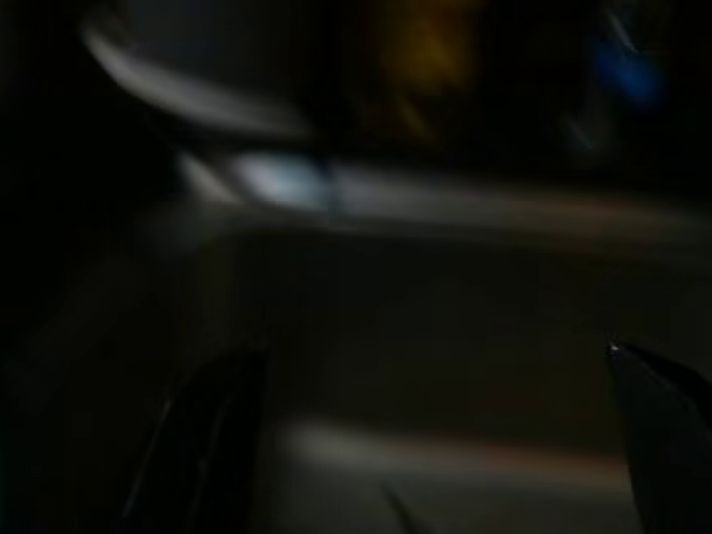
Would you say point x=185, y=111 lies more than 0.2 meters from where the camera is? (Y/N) Y
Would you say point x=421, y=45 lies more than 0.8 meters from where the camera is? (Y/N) N
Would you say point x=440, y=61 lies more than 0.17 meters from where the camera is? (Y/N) Y
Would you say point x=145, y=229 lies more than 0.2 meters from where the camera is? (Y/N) Y
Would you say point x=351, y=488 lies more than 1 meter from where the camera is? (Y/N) N
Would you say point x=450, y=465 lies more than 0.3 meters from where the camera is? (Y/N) Y
